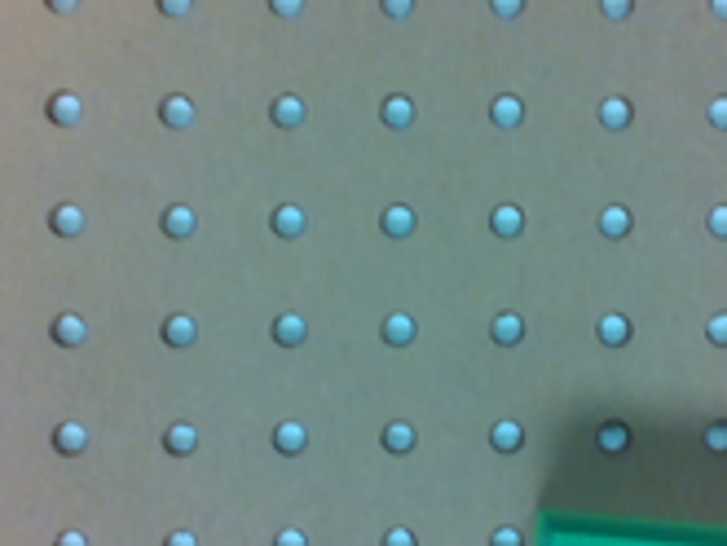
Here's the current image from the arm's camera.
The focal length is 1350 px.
1. From where this photo was taken, how far away is the point at (134, 213)?
30.4cm.
2. i need the depth for the point at (500, 151)
30.2cm.
3. What's the range from the camera to the point at (394, 226)?
30.3cm.
4. The point at (579, 239) — depth?
30.2cm.
5. Estimate the distance that separates the point at (707, 239) and the point at (367, 389).
8.3cm.
6. What is the distance between the point at (129, 248) and the point at (394, 226), measured point to point?
5.9cm.
7. Does the point at (367, 389) fall at a range of less than 20cm from the camera? Yes or no?
No.
